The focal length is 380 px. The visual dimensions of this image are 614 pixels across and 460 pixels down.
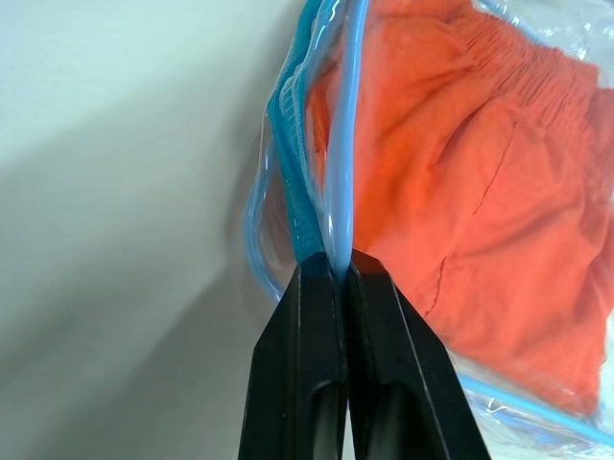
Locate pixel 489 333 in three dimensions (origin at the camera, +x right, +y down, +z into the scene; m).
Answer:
(0.070, 0.039, 0.142)

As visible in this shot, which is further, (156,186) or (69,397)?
(156,186)

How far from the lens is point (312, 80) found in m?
0.115

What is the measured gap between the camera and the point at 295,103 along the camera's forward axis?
0.109 meters

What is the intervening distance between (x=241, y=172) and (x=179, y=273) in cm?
4.4

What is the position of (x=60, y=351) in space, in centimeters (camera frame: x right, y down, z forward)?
(-6.5, 3.2, 10.0)

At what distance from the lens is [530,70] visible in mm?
186

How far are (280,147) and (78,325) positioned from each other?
0.245 ft

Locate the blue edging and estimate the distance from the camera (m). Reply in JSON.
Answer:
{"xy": [329, 206], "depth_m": 0.086}

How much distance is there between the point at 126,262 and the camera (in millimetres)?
115

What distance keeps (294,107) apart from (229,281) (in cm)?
5.9

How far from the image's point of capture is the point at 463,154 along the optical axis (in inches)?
5.78

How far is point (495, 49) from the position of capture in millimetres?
178

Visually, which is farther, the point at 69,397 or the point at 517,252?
the point at 517,252

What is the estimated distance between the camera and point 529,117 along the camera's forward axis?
17.7cm

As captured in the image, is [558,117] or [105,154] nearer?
[105,154]

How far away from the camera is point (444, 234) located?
0.135m

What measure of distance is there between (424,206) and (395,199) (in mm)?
12
